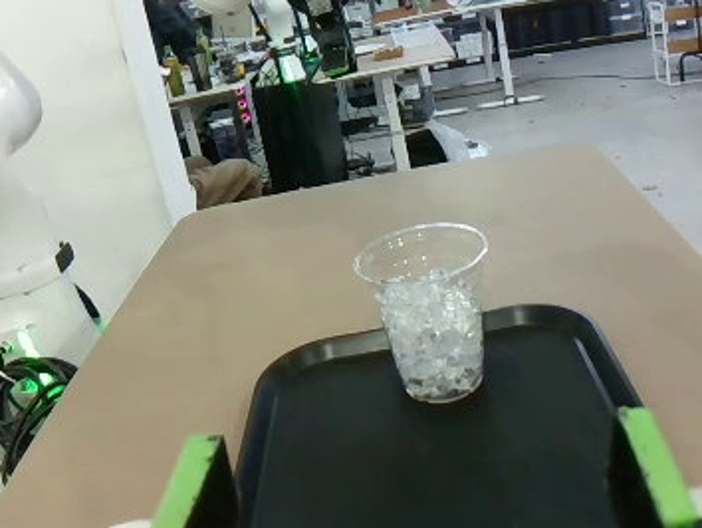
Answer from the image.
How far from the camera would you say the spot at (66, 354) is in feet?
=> Its depth is about 2.9 feet.
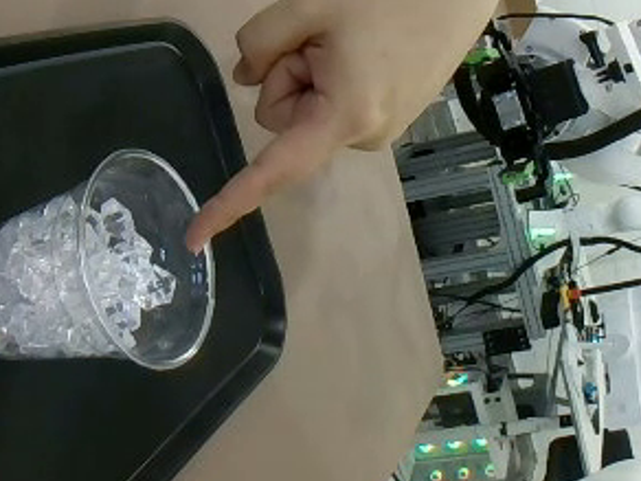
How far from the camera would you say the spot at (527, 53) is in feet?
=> Its depth is about 2.3 feet.
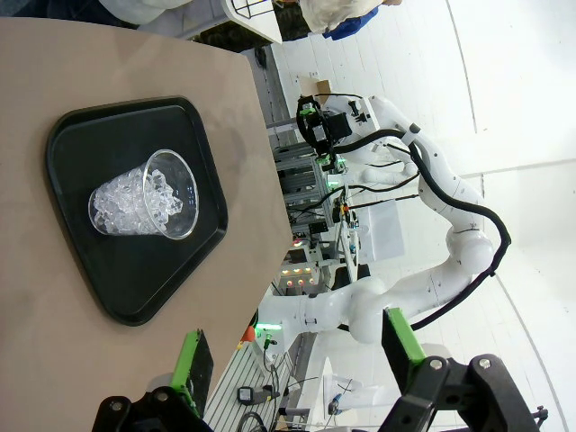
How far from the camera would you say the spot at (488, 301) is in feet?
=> Its depth is about 10.8 feet.
